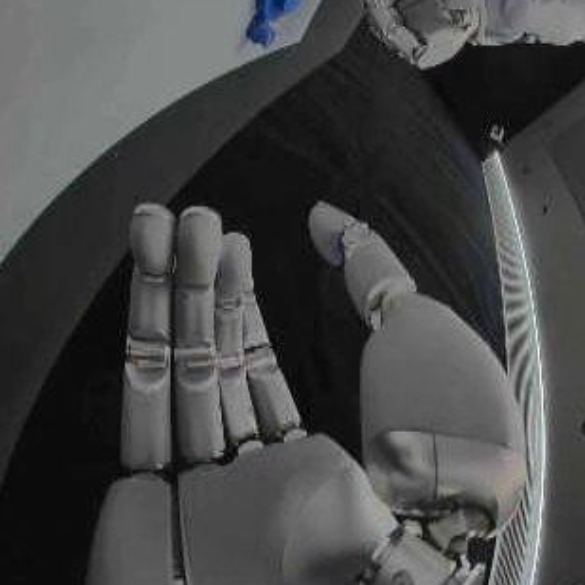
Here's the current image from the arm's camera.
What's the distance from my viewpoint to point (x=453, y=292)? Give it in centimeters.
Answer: 110.5 centimeters
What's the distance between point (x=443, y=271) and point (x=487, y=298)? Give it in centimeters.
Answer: 44.1 centimeters
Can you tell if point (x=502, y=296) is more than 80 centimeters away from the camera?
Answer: yes
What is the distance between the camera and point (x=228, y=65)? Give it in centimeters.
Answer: 19.5 centimeters
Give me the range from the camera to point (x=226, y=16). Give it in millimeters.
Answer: 141 millimeters
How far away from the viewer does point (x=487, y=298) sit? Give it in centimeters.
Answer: 124.4 centimeters
